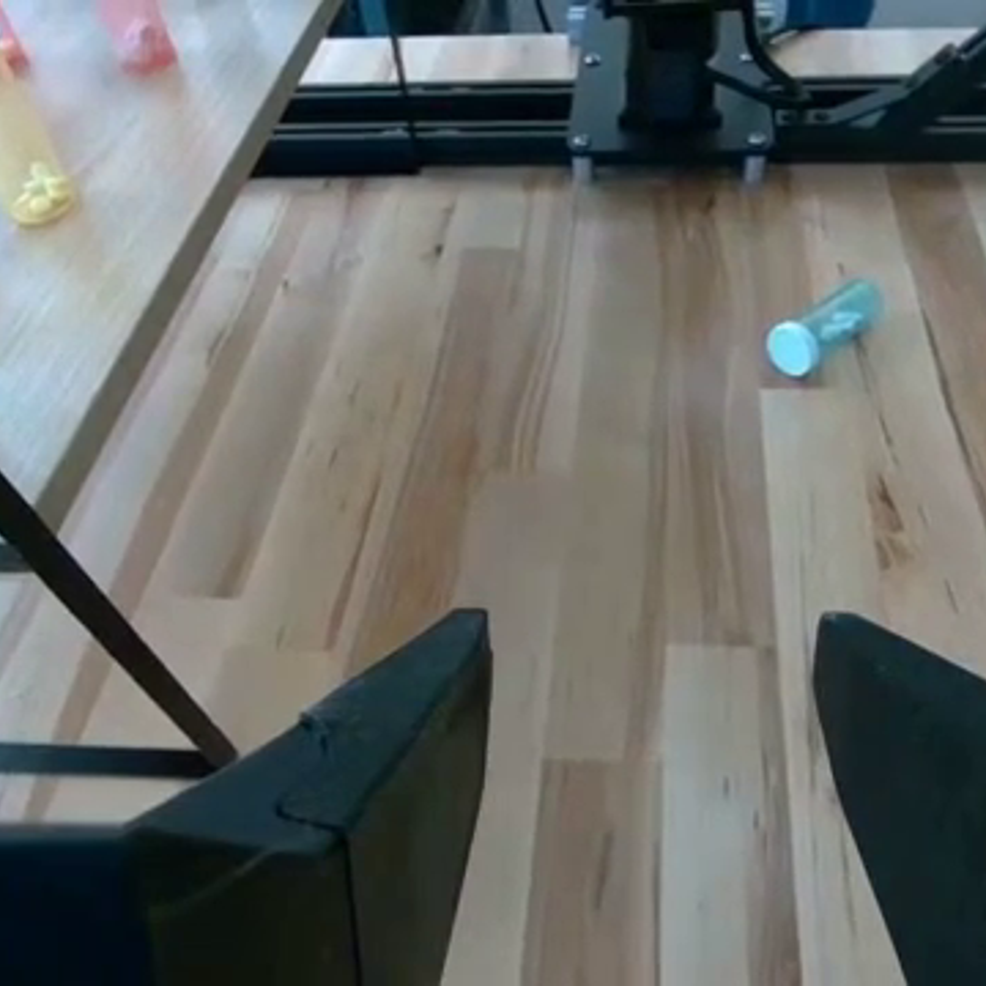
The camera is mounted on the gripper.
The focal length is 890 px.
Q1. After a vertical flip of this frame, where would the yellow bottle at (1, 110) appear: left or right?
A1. left

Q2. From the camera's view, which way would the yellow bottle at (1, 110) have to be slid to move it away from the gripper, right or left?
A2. left

